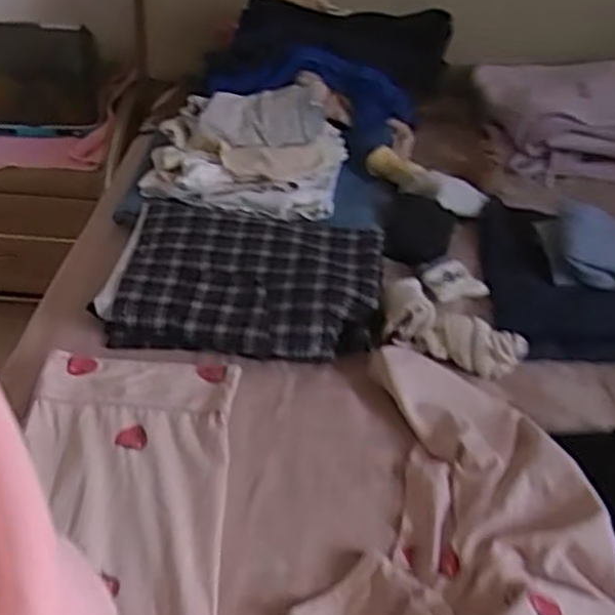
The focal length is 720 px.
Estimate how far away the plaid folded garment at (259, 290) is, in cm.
84.4
